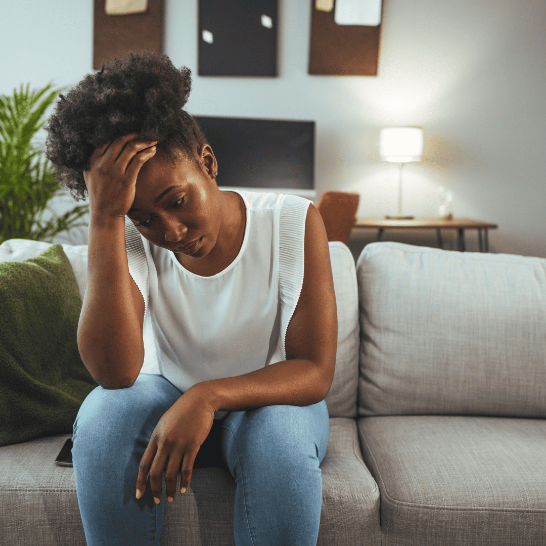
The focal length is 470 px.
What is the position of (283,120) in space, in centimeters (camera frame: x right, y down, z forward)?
(8, -112, 346)

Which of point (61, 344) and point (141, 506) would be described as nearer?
point (141, 506)

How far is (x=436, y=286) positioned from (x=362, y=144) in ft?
9.03

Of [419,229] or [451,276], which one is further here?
[419,229]

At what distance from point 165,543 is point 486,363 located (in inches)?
32.5

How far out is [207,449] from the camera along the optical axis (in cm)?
85

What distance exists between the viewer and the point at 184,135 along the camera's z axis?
752 mm

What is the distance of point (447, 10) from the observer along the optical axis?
359cm

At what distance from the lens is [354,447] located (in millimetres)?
1020

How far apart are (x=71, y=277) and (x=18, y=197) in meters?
1.12

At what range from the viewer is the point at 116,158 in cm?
70

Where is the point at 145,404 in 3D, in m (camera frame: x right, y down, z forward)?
(-0.21, 0.22, 0.79)

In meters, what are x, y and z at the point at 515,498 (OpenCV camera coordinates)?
(0.44, 0.41, 0.85)

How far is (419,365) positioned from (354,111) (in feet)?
9.68

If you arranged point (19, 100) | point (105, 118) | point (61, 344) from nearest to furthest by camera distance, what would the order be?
point (105, 118)
point (61, 344)
point (19, 100)

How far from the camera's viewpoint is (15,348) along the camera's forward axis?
0.96 metres

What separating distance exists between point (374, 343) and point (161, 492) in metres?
0.68

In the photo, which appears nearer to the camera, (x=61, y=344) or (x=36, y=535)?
(x=36, y=535)

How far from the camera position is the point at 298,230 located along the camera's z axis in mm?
893

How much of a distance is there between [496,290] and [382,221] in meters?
2.18

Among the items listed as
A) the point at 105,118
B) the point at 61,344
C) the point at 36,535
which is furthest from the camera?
the point at 61,344

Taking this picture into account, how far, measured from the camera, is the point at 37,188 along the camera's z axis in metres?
2.12

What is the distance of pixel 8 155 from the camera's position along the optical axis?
2055 mm
